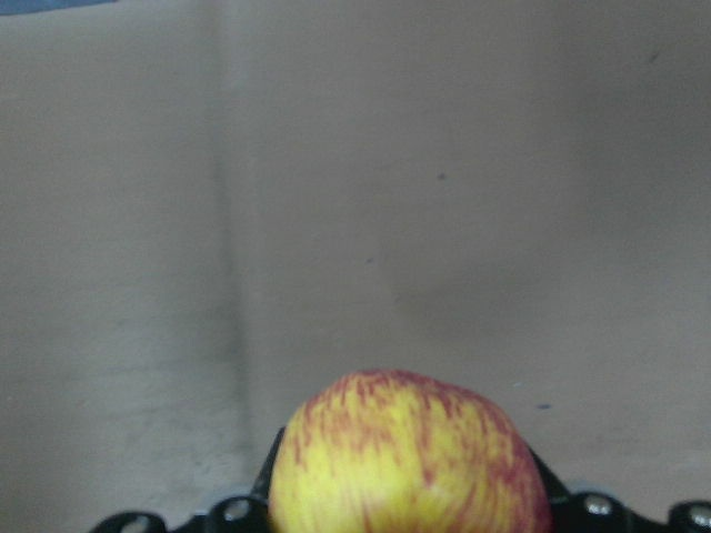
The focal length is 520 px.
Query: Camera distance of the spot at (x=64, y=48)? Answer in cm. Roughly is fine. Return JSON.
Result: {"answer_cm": 23}
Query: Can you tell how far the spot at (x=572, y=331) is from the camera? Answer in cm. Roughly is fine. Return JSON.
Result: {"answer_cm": 23}
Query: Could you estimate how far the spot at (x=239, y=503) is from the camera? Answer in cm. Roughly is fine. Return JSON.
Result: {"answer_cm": 11}
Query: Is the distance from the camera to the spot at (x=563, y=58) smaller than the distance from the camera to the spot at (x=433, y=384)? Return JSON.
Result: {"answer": false}
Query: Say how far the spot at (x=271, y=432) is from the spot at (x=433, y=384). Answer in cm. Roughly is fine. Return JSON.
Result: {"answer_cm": 13}
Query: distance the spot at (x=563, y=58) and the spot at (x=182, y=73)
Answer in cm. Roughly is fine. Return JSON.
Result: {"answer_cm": 17}
